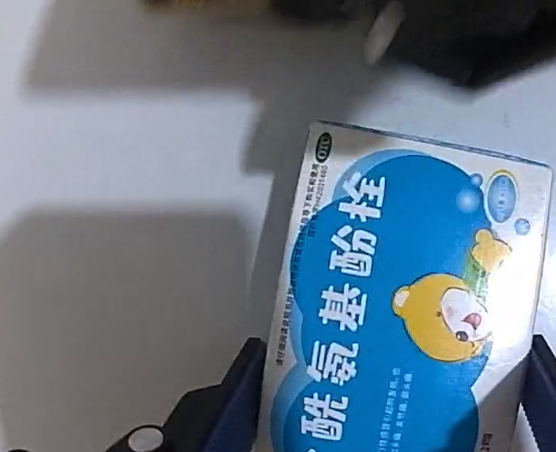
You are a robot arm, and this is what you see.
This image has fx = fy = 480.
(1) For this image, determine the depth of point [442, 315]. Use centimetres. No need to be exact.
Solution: 10
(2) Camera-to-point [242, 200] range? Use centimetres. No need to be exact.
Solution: 13
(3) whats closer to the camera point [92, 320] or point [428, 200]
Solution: point [428, 200]
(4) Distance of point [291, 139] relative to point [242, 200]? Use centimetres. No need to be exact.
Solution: 2
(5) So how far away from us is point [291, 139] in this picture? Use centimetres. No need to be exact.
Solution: 13
